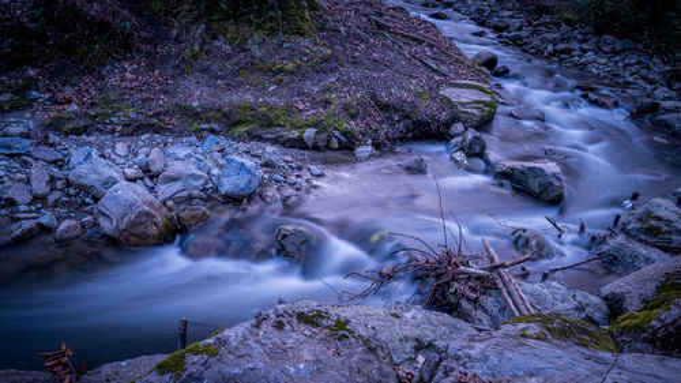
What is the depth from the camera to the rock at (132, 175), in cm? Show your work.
Opposite edges: (123, 174), (144, 174)
Physical size across the view ≈ 30.1 cm
Size in the image = 144 − 123 = 21 px
Focal length ≈ 340 px
Depth = focal length × physical size / size in the image = 340 × 30.1 / 21 = 487.3 cm
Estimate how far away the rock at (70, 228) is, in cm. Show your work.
Opposite edges: (54, 231), (82, 231)
Physical size across the view ≈ 34.4 cm
Size in the image = 82 − 54 = 28 px
Depth = focal length × physical size / size in the image = 340 × 34.4 / 28 = 417.7 cm
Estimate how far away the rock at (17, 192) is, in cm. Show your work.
Opposite edges: (2, 195), (32, 195)
Physical size across the view ≈ 37.5 cm
Size in the image = 32 − 2 = 30 px
Depth = focal length × physical size / size in the image = 340 × 37.5 / 30 = 425.0 cm
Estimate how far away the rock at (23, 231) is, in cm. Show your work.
Opposite edges: (9, 236), (39, 225)
Physical size across the view ≈ 37.4 cm
Size in the image = √((39 − 9)² + (236 − 225)²) = 32 px
Depth = focal length × physical size / size in the image = 340 × 37.4 / 32 = 397.4 cm
